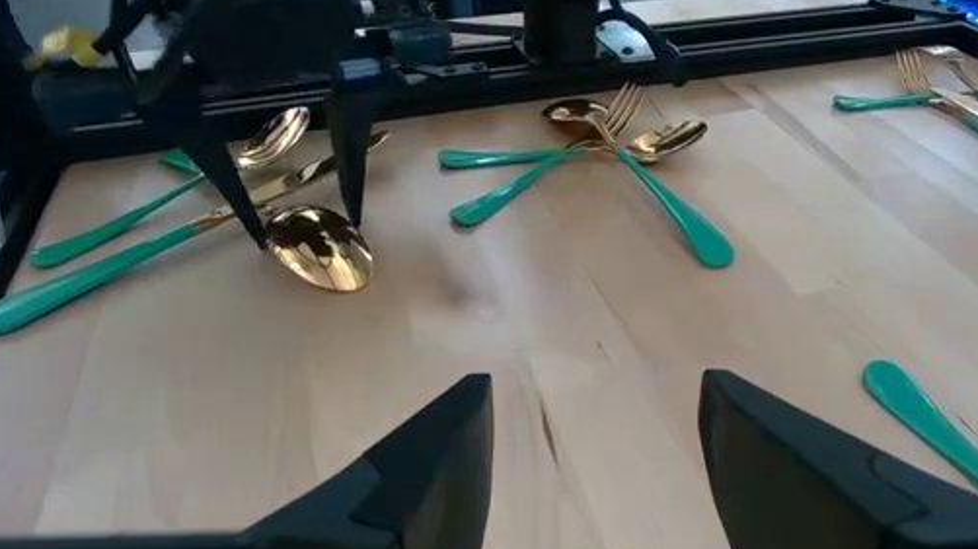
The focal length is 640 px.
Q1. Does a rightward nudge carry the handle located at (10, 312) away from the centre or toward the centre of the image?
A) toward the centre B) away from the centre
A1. A

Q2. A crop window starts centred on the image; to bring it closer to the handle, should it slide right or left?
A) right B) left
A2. B

